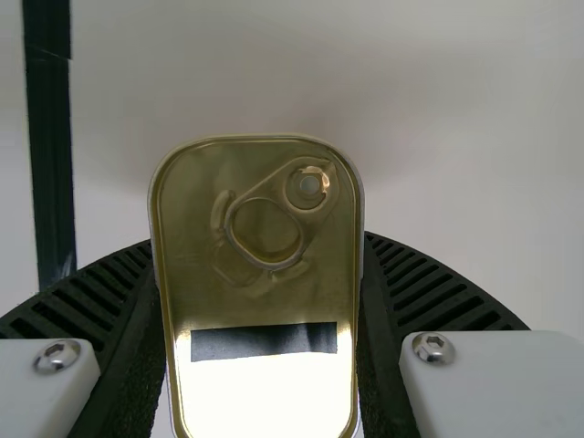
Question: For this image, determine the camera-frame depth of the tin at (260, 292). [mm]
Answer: Depth: 92 mm.

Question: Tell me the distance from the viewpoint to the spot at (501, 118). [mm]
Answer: Roughly 174 mm from the viewpoint.

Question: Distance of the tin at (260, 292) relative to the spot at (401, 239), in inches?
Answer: About 4.3 in apart.

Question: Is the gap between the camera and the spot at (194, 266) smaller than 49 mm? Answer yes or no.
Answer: no

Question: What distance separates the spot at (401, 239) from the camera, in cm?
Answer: The depth is 18.0 cm.

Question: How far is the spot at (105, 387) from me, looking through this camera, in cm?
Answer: The depth is 6.3 cm.

